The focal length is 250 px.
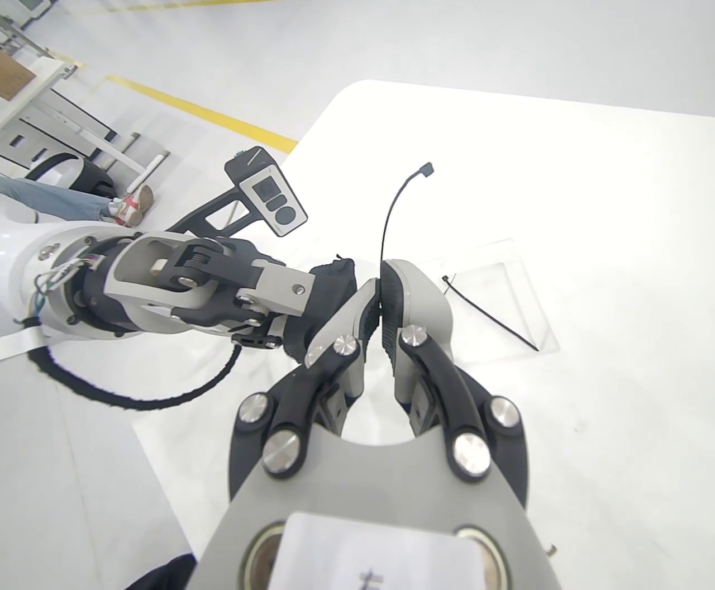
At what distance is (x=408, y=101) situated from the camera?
0.372 m

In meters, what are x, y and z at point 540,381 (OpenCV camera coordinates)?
(0.130, 0.085, 0.199)

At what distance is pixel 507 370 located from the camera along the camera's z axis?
209 millimetres

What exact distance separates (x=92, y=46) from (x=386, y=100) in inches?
238.75

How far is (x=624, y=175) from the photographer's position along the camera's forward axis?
0.237 metres

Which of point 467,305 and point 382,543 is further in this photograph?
point 467,305

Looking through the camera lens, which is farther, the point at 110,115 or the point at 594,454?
the point at 110,115

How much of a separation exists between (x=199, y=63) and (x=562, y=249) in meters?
3.719

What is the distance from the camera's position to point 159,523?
990mm

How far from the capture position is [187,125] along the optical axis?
2099mm

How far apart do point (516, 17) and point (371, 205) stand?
181.8cm

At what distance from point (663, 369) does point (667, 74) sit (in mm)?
1491

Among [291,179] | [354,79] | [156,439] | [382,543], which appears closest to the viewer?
[382,543]

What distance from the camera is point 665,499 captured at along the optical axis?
0.156 m

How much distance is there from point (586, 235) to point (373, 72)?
1.846m

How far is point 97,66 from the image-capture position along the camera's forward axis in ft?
11.219

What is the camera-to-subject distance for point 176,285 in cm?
11.9

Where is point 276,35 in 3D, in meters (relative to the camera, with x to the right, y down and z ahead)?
(-0.909, -2.139, 2.213)

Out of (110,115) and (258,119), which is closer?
(258,119)

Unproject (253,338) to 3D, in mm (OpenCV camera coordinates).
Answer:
(-75, 37, 148)

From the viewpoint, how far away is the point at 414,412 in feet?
0.287

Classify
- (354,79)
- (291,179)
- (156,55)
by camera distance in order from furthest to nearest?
(156,55), (354,79), (291,179)

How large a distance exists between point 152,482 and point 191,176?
1801 mm
